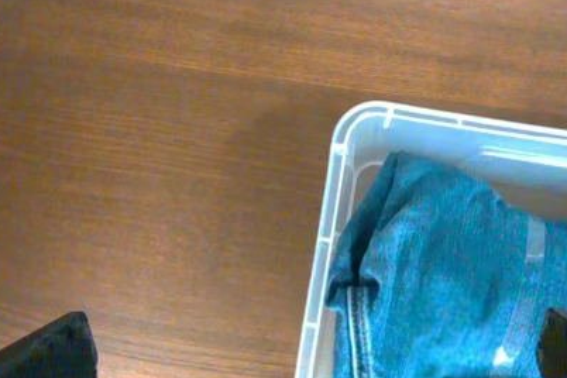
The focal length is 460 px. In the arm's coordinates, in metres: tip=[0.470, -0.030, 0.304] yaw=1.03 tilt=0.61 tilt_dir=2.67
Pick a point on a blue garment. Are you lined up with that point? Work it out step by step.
Blue garment: pixel (454, 268)
Where the gripper would land if it went straight down: (332, 274)
Offset right in the image ≈ 0.081 m
Offset up in the image ≈ 0.002 m
Image right, in the arm's axes = (cos(yaw), sin(yaw)) = (cos(1.03), sin(1.03)) = (0.515, 0.857)
Image up, in the arm's axes = (-sin(yaw), cos(yaw)) = (-0.857, 0.515)
Move = offset right · image right + offset up · image up = 0.081 · (0.515, 0.857) + 0.002 · (-0.857, 0.515) = (0.040, 0.070) m
Target = tip + move = (0.470, -0.030) + (0.040, 0.070) = (0.510, 0.040) m
Length of the move = √(0.040² + 0.070²) = 0.081 m
Lined up (within 0.02 m)? 0.081 ≥ 0.02, so no
